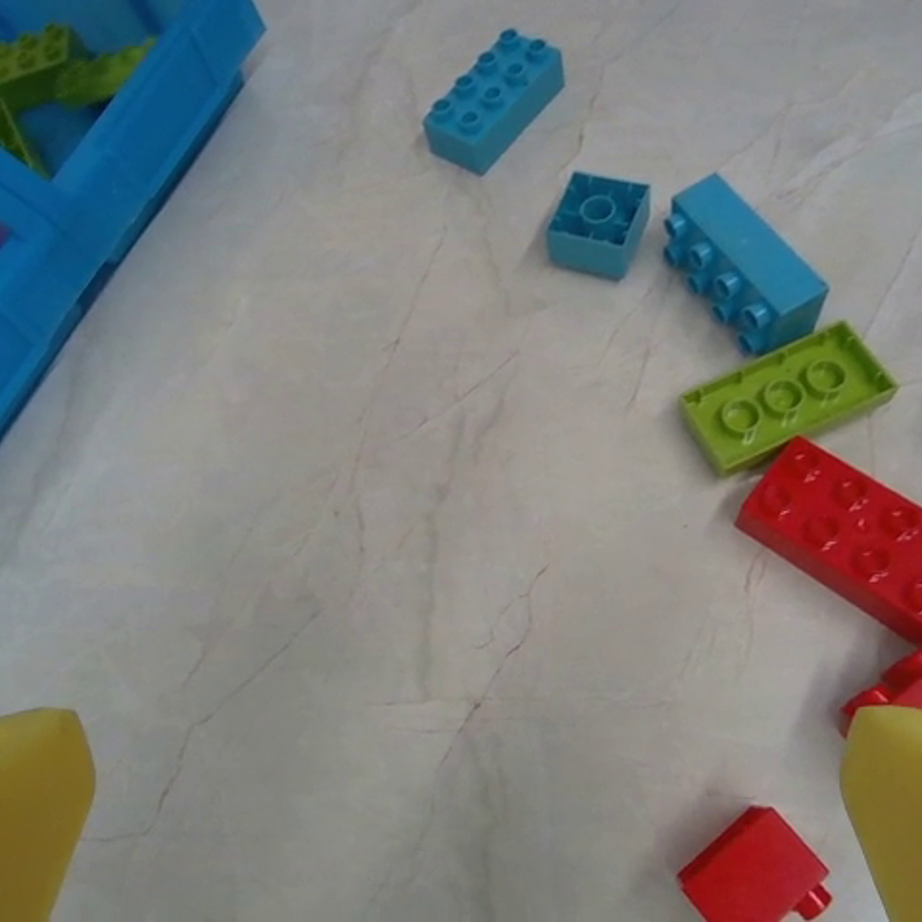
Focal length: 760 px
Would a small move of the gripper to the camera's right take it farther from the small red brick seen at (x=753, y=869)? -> no
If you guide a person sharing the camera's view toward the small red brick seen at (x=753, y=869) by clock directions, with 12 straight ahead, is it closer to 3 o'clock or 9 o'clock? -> 3 o'clock
